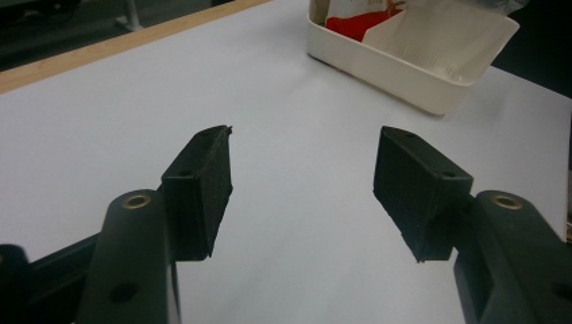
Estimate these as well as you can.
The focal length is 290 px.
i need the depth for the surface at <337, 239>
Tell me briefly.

Estimated at 23.1 centimeters.

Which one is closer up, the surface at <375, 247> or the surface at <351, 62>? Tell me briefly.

It's the surface at <375, 247>.

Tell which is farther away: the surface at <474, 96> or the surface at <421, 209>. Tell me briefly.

Looks like the surface at <474, 96>.

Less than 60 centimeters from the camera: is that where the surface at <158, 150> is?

yes

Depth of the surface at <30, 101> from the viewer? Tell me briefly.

Roughly 28.8 centimeters from the viewpoint.

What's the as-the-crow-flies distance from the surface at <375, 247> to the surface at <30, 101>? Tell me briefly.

Around 35.4 centimeters.

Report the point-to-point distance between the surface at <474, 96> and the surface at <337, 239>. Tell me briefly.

About 32.3 centimeters.

